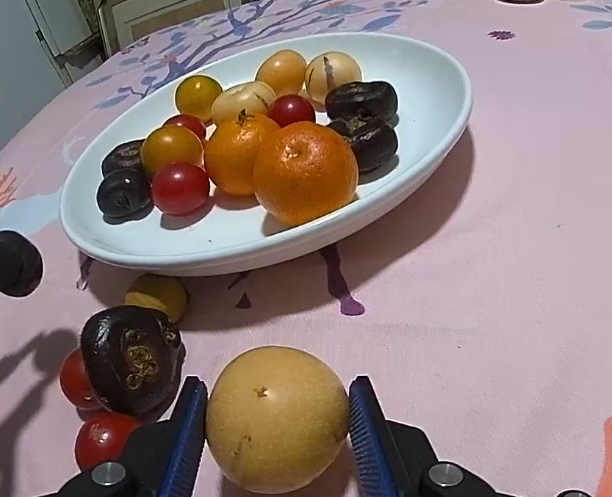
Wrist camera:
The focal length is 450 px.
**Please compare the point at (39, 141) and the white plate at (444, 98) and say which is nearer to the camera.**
the white plate at (444, 98)

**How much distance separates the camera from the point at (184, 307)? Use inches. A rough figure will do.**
~8 inches

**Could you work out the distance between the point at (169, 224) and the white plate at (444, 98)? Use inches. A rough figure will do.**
~7 inches

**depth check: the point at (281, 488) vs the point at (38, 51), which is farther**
the point at (38, 51)

